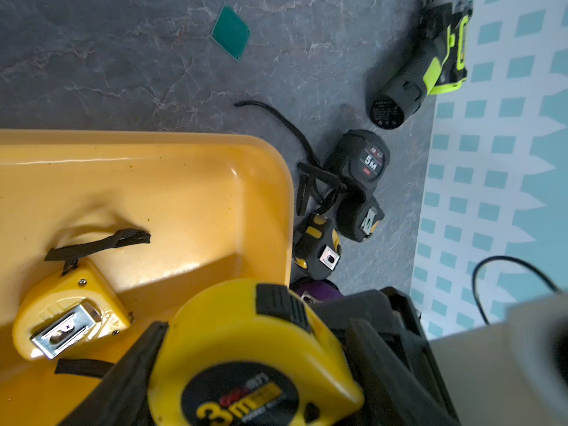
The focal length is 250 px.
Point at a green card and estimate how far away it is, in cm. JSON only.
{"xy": [230, 32], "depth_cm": 21.2}
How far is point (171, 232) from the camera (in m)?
0.21
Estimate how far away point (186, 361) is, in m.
0.07
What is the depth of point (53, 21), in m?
0.15
